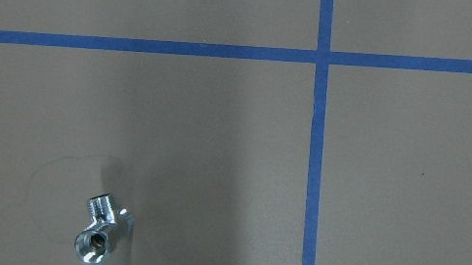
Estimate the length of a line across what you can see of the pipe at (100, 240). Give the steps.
Real size ~ 4.4 cm
Endpoints: (93, 264), (114, 202)
Apparent size = sqrt((114 - 93)**2 + (264 - 202)**2) = 65 px
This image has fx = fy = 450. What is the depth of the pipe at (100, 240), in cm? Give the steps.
Distance = focal length * real size / apparent size = 450 * 4.4 / 65 = 30.5 cm
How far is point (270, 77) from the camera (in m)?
0.353
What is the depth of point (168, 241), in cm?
35.9
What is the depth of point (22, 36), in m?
0.366
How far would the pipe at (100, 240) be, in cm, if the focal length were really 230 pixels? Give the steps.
Distance = focal length * real size / apparent size = 230 * 4.4 / 65 = 15.6 cm
